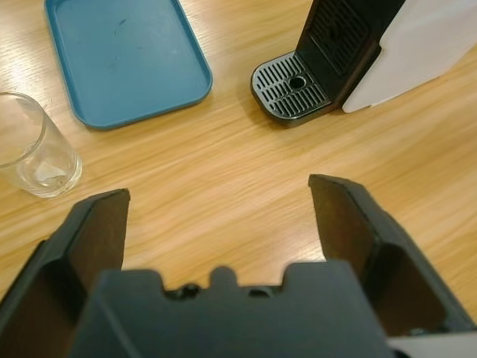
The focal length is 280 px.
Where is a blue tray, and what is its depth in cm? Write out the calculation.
Pixel: (132, 61)
Endpoints: (60, 63), (189, 26)
Size in the image = sqrt((189 - 60)^2 + (63 - 26)^2) = 134 px
Actual size: about 17.2 cm
Distance = focal length * actual size / size in the image = 280 * 17.2 / 134 = 35.9 cm
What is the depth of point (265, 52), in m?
0.37
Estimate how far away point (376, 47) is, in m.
0.25
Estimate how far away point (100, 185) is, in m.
0.30
